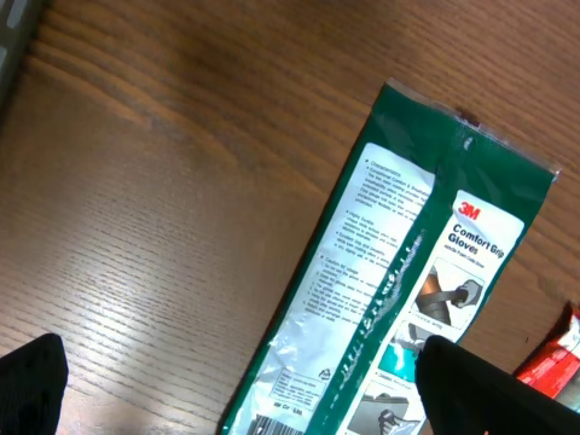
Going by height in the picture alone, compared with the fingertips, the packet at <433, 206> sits higher.
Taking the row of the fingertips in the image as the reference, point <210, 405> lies below it.
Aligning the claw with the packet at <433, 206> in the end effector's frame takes 12.7 cm to the right and 3.3 cm down.
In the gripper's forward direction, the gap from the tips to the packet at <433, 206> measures 16.2 cm.
